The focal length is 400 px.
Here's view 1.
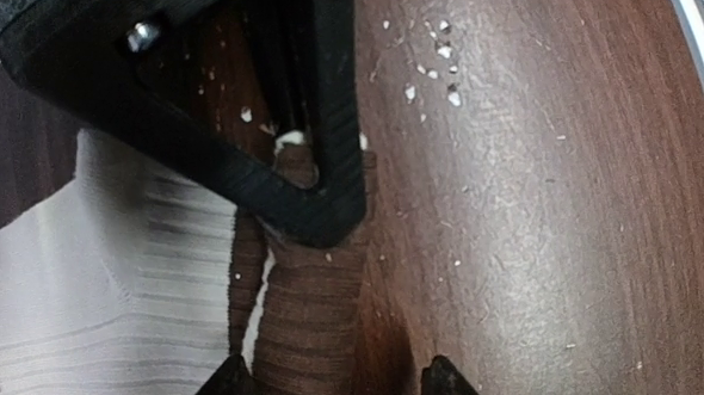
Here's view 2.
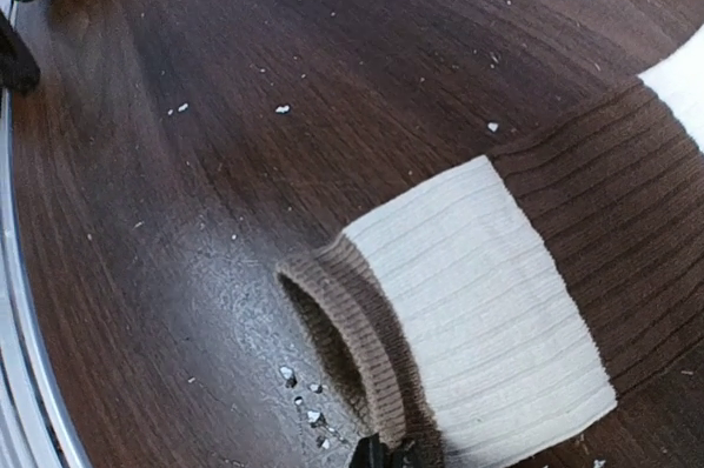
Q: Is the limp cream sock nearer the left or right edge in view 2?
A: Right.
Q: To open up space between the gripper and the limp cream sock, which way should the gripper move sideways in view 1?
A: Right.
